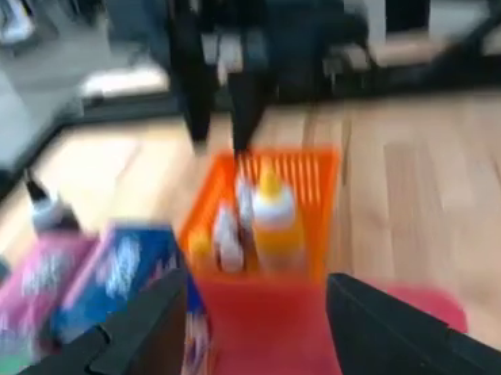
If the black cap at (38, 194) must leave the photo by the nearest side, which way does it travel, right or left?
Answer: left
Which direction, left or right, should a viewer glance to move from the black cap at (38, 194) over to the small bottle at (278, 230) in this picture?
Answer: right
